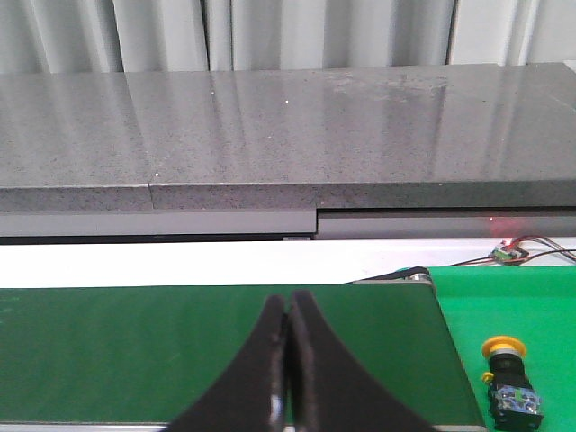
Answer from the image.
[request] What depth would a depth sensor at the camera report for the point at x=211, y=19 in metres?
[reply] ~1.104 meters
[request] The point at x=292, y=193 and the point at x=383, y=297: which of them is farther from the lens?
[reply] The point at x=292, y=193
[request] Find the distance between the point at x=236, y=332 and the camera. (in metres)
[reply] ~0.391 meters
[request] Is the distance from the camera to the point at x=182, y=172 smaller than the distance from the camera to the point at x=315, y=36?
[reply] Yes
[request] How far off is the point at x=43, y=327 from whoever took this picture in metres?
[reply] ~0.407 meters
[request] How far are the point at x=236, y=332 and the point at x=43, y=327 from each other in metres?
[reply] ~0.177 meters
